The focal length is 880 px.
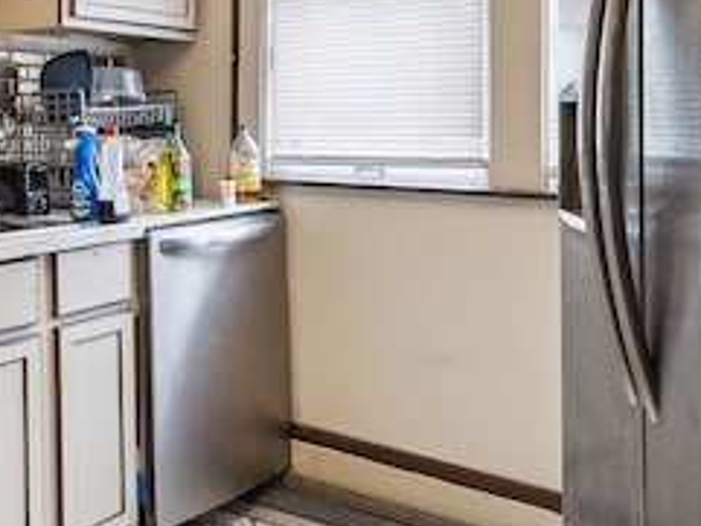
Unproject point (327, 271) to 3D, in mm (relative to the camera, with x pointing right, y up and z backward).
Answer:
(-86, -19, -2762)

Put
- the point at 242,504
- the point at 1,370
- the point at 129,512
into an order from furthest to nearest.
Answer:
the point at 242,504, the point at 129,512, the point at 1,370

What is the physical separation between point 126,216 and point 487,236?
0.97m

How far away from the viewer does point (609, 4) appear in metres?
0.97

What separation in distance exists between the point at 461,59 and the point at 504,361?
822 millimetres

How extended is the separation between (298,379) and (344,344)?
211mm

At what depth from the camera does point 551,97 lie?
237 cm

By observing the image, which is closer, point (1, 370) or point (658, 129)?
point (658, 129)

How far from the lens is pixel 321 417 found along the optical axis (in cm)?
285

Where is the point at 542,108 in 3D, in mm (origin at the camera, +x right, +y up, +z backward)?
(478, 409, -2388)

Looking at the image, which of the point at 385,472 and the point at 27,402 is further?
the point at 385,472

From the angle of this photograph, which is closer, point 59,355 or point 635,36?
point 635,36

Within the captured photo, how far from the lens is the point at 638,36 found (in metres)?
1.00

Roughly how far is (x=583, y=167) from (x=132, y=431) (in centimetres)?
155

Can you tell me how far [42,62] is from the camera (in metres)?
2.59

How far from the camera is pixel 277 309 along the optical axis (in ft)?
9.08

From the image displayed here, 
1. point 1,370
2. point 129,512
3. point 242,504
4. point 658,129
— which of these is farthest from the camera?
point 242,504

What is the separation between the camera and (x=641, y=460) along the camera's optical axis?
1.11m

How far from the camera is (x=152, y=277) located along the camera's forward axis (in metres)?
2.25

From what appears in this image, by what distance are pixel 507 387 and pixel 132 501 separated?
103 cm

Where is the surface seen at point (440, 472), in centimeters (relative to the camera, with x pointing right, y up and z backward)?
(22, -57, -266)

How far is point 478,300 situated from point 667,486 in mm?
1503

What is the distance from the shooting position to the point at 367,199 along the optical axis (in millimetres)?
2662
